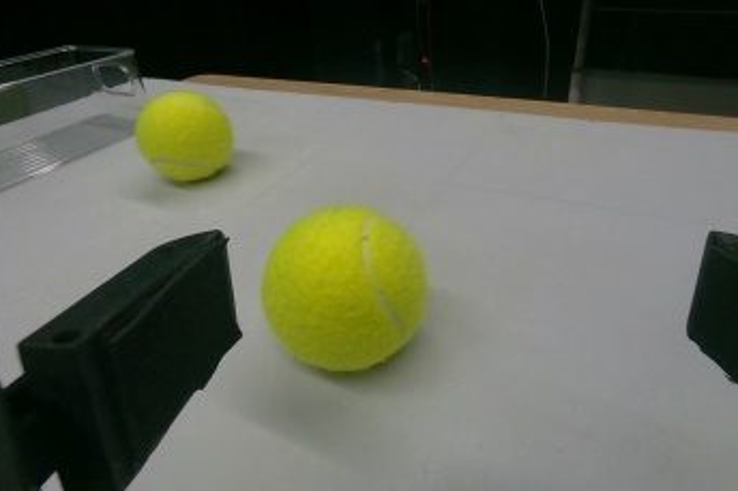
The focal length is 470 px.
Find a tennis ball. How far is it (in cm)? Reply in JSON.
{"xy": [344, 286], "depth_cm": 16.1}
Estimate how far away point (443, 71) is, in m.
1.881
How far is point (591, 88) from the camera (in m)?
1.580
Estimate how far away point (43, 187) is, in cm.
36.3
